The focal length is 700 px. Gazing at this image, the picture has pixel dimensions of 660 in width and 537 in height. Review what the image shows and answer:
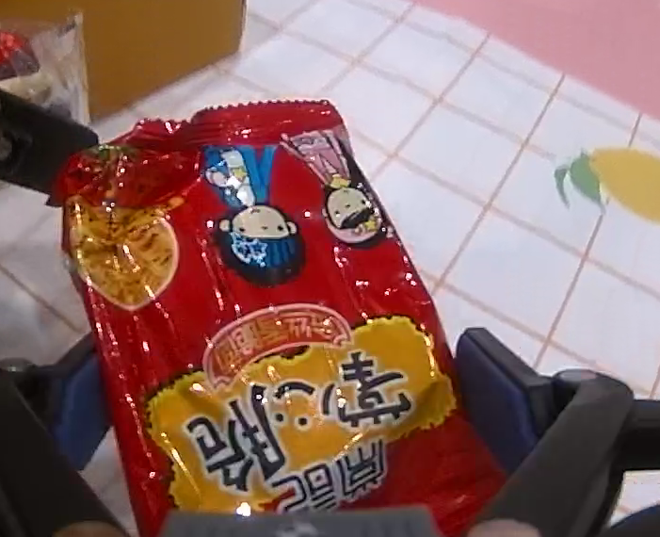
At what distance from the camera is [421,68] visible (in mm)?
328

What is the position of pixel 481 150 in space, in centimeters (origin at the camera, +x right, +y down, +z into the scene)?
(6.6, -5.0, 29.7)

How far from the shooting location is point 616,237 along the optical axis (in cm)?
27.5

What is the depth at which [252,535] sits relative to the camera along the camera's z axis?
60 mm

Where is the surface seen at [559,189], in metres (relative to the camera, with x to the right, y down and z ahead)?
(0.098, -0.032, 0.288)

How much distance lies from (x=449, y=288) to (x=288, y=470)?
0.15 metres

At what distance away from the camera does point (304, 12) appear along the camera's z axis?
345 millimetres

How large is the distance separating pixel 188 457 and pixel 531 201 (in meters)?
0.21

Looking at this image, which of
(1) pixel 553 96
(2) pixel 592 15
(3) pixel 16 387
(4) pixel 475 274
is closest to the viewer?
(3) pixel 16 387

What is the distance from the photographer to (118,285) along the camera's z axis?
11.3 cm

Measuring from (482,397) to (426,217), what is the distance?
0.525ft

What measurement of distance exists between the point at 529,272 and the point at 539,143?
74 millimetres

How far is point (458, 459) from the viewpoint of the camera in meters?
0.12

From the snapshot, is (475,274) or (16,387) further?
(475,274)

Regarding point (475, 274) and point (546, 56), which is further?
point (546, 56)

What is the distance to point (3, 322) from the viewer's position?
22.2 cm

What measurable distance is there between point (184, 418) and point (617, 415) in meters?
0.06

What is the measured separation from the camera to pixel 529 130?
30.9 cm

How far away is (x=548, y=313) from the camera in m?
0.25

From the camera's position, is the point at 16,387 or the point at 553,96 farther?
the point at 553,96

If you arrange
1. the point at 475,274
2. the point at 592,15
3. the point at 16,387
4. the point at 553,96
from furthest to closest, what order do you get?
the point at 592,15
the point at 553,96
the point at 475,274
the point at 16,387

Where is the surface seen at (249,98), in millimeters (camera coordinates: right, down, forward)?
(-35, -74, 302)

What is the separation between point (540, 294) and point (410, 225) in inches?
2.22
